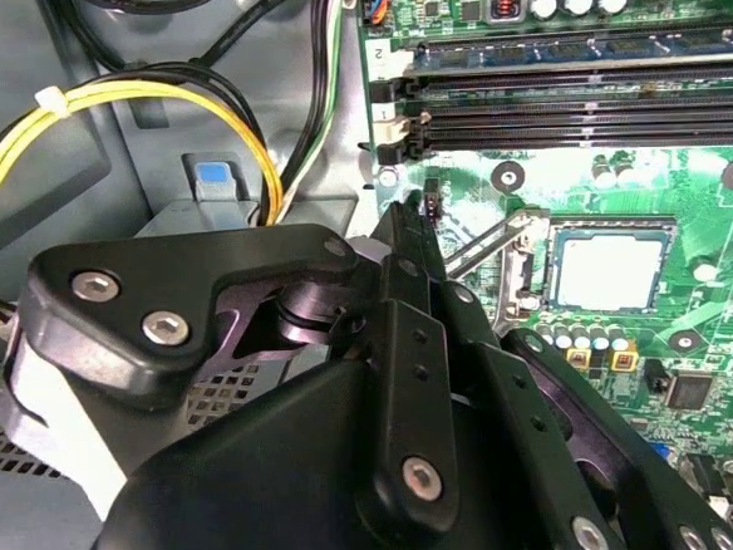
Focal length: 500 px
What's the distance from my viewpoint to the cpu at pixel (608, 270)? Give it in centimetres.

Close to 18.4 cm.

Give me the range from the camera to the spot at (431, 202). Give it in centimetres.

Somewhere near 18.1 cm.

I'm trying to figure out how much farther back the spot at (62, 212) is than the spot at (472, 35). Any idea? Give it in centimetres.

2.9 cm, approximately.

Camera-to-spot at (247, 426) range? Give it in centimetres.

Approximately 6.7 cm.

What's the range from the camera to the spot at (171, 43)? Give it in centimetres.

The spot at (171, 43) sits about 18.2 cm away.

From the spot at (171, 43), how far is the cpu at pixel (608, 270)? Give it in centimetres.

Straight line: 18.3 cm.

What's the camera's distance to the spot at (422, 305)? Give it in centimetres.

Close to 11.2 cm.

